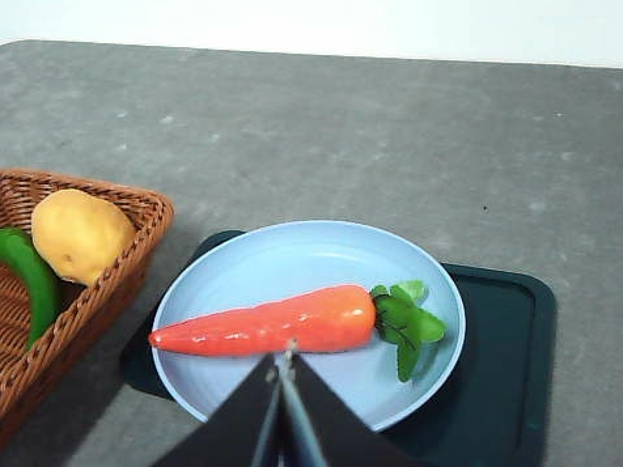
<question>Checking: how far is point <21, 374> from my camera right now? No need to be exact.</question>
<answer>32 cm</answer>
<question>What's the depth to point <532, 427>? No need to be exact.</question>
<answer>33 cm</answer>
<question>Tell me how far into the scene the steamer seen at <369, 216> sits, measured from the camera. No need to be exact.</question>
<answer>I'd need a view that shows the steamer, and this one doesn't.</answer>
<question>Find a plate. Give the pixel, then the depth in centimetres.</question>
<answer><246, 276>, 43 cm</answer>
